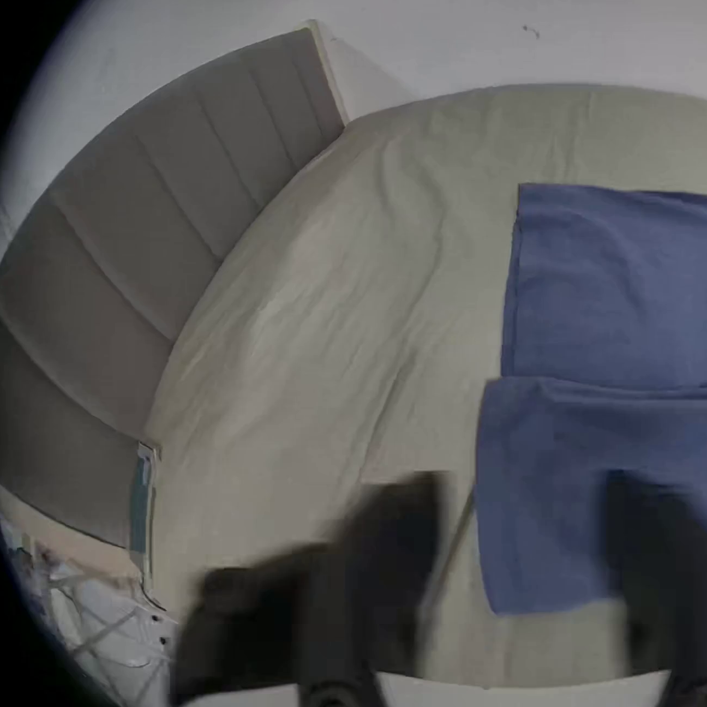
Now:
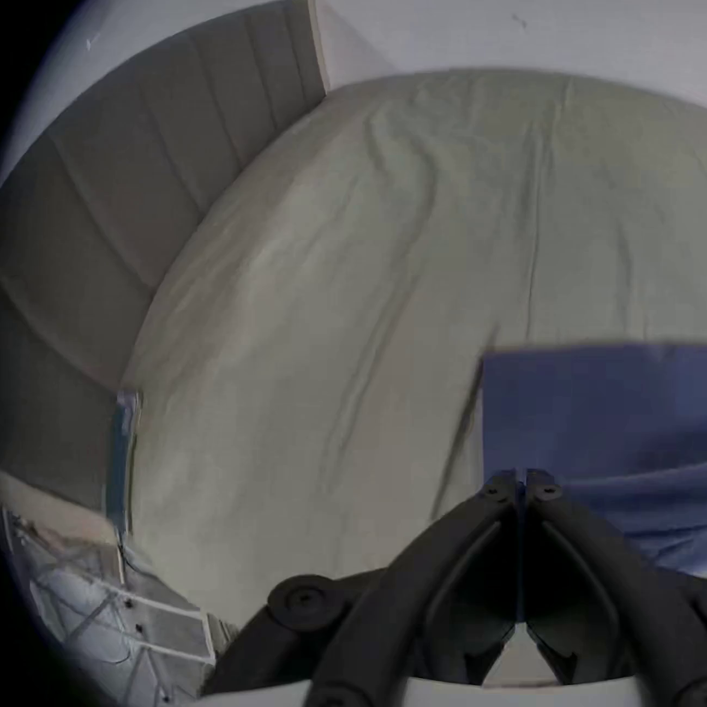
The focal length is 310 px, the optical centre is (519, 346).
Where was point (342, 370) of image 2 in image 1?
[336, 446]
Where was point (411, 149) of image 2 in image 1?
[421, 182]
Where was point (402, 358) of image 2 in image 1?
[396, 437]
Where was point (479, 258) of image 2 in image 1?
[486, 312]
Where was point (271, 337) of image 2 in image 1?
[272, 401]
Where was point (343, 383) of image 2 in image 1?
[337, 460]
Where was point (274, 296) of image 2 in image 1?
[276, 355]
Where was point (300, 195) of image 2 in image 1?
[308, 239]
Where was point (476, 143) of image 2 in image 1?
[490, 169]
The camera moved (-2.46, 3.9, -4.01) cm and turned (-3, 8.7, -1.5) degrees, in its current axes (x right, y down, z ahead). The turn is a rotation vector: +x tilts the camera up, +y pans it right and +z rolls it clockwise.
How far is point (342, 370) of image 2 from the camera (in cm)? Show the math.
Match in image 1: (336, 446)
Lens distortion: too large to triangulate
Estimated depth: about 20.8 cm
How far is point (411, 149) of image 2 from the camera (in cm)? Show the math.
Match in image 1: (421, 182)
Lens distortion: too large to triangulate
Estimated depth: about 36.9 cm
